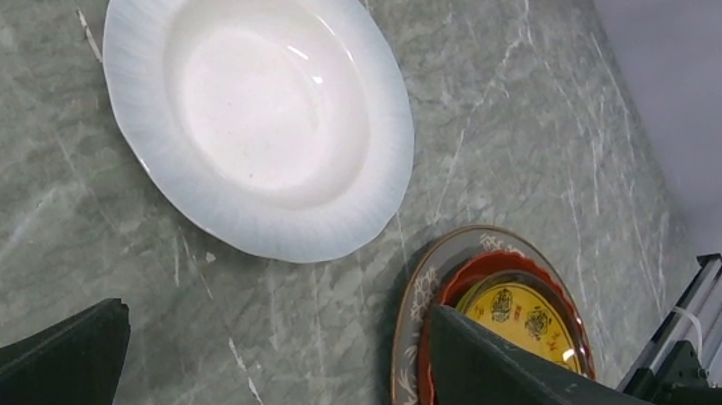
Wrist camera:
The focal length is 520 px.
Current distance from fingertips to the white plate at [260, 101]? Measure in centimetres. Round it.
18 centimetres
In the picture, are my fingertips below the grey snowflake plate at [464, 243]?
yes
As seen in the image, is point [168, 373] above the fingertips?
no
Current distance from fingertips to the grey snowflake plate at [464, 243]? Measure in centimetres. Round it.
23 centimetres
